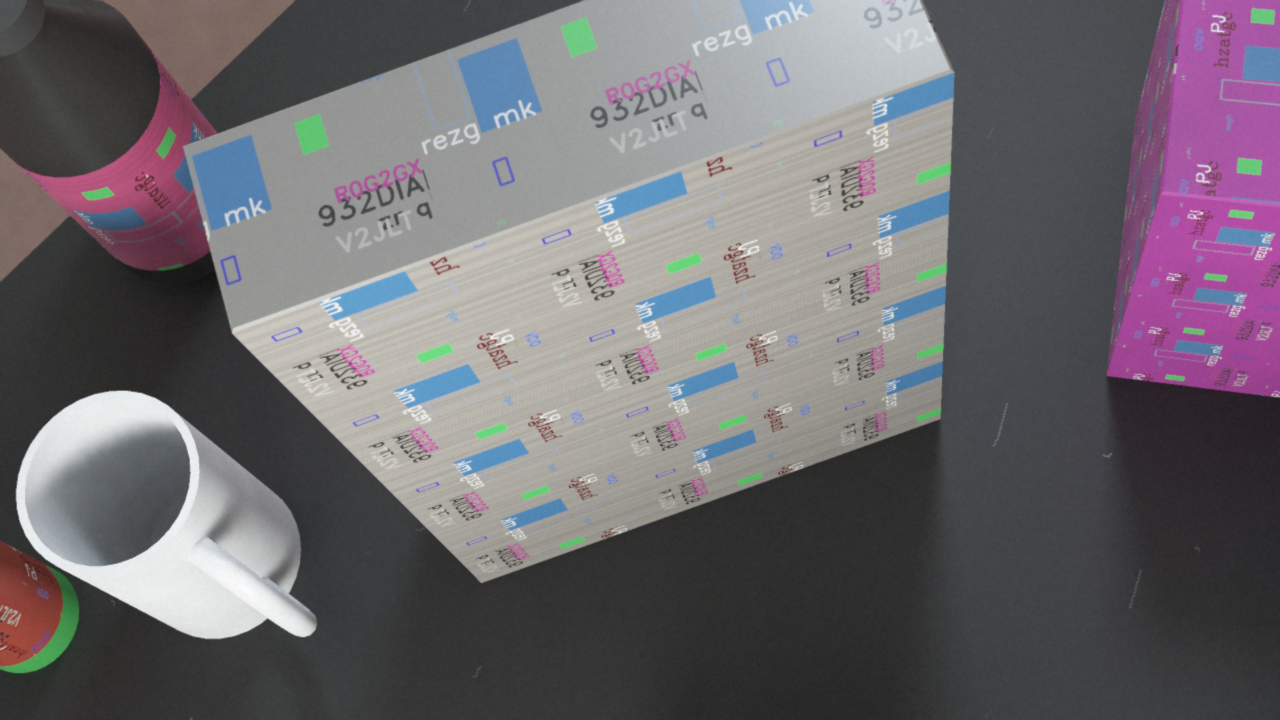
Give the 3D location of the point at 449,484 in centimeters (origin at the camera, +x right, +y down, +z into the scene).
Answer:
(-6.2, 4.0, 60.4)

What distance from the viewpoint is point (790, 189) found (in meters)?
0.483

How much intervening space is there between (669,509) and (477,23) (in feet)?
0.777

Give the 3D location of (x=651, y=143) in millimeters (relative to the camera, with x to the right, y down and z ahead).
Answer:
(3, -53, 456)

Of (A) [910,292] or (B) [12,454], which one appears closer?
(A) [910,292]

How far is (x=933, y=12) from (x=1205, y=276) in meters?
0.214

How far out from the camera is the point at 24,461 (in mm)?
639

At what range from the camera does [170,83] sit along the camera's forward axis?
27.64 inches

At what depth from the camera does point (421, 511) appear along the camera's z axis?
620mm

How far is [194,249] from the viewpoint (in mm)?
757

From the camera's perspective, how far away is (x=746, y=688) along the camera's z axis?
2.265ft

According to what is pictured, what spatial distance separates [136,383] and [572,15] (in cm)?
36.5

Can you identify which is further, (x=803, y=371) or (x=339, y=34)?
(x=339, y=34)

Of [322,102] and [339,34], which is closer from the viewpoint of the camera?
[322,102]

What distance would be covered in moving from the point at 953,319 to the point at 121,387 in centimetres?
34.0

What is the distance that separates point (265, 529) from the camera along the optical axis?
69.3cm

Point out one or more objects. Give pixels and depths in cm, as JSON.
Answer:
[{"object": "mug", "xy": [134, 494], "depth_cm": 71.4}]

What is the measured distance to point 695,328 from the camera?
21.63 inches
